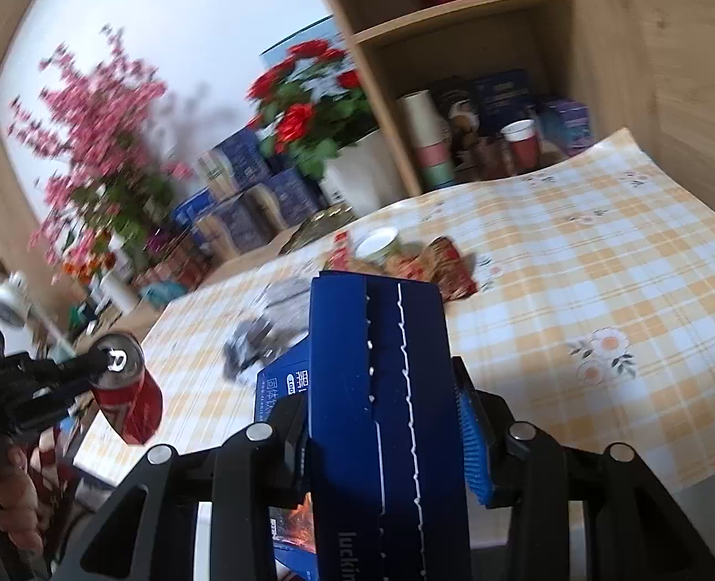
foreground pick, the blue pouch at x=390, y=428 vs the spot at pixel x=590, y=339	the blue pouch at x=390, y=428
estimated depth of the spot at pixel x=591, y=62	41.3 cm
the spot at pixel x=347, y=544 distance to camera	6.8 cm
point-to-point distance the spot at pixel x=284, y=449–the spot at pixel x=591, y=62	72.3 cm
line length the spot at pixel x=651, y=452 to the blue pouch at x=390, y=428	23.2 cm
the spot at pixel x=493, y=463 distance from the spot at pixel x=590, y=339	27.0 cm
estimated depth of the spot at pixel x=284, y=449	7.7 cm
